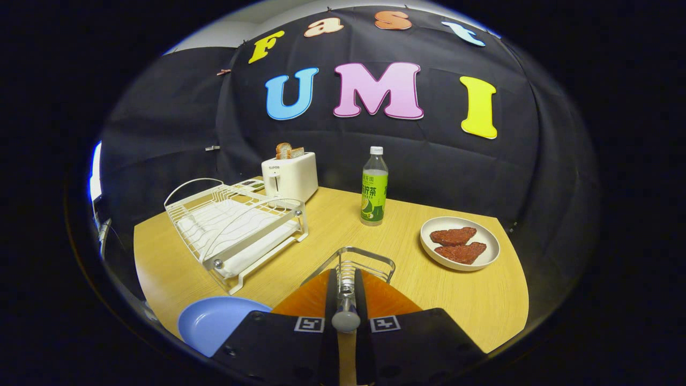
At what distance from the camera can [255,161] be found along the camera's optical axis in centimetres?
89.8

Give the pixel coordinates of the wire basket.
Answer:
(351, 265)

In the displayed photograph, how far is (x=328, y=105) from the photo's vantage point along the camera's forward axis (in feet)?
2.025

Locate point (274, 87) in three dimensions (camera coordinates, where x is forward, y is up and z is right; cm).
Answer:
(65.5, 66.4, -37.3)

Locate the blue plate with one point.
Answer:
(212, 322)

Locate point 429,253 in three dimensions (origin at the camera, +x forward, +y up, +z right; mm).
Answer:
(299, -118, 157)

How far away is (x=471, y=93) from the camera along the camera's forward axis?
1.315 ft

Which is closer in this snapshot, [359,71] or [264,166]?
[264,166]

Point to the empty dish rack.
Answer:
(236, 225)

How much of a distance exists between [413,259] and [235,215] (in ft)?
1.630

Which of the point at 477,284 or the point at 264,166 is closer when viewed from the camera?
the point at 477,284

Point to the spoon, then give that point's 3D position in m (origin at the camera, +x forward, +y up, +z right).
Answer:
(345,316), at (0.068, -0.066, -0.001)

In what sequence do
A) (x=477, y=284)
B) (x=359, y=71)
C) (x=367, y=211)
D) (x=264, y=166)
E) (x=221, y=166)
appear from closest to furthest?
(x=477, y=284), (x=367, y=211), (x=264, y=166), (x=359, y=71), (x=221, y=166)

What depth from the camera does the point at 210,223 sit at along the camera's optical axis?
0.395 metres

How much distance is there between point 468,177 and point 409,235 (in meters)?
0.401

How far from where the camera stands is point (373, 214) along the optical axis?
41.4 cm

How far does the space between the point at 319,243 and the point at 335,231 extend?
2.36 inches

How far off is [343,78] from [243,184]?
0.704 metres

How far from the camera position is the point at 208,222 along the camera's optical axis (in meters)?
0.394

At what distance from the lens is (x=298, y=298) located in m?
0.088

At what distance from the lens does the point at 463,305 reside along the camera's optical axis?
180mm
